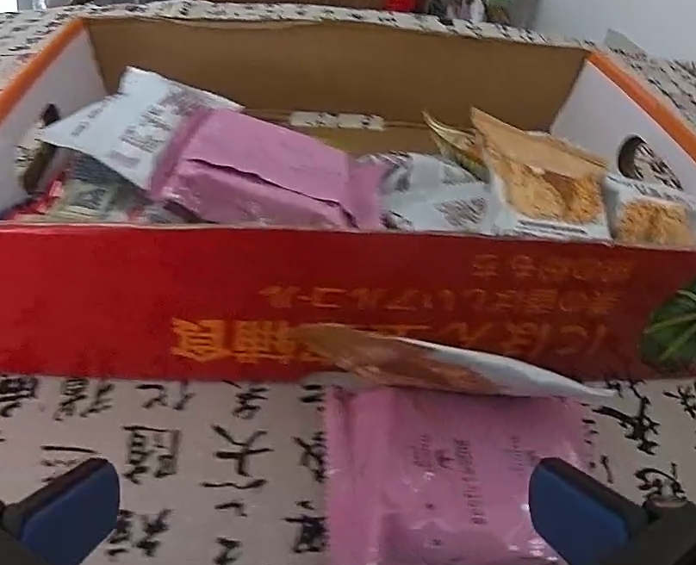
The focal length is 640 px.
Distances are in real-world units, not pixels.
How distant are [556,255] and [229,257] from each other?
0.325ft

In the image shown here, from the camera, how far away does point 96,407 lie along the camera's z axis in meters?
0.207

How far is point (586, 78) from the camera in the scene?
38.1 centimetres

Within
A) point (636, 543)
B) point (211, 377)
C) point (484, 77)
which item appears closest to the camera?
point (636, 543)

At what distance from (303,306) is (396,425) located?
0.046 metres

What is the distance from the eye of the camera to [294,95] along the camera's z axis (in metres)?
0.387

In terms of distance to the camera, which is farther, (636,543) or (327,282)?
(327,282)

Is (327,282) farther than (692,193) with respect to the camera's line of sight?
No

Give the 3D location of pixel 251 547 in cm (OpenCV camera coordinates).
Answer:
(-2.8, 7.7, 17.4)

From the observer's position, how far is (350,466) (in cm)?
18.3

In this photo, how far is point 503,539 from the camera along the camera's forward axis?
161 millimetres

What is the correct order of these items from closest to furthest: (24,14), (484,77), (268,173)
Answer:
(268,173) → (484,77) → (24,14)

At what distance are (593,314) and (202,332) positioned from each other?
5.23 inches

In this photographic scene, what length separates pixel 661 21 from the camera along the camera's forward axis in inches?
49.28

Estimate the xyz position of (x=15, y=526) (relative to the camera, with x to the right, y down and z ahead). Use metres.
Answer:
(-0.054, 0.040, 0.090)

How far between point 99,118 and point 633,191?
23.0cm

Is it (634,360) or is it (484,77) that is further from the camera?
(484,77)

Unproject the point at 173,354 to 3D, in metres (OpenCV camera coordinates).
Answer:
(-0.058, 0.024, 0.210)

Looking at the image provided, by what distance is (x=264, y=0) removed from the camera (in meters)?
1.092

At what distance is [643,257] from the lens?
0.649 feet

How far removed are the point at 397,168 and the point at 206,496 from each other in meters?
0.170

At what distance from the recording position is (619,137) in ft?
1.128

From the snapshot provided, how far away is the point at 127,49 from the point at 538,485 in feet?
1.107
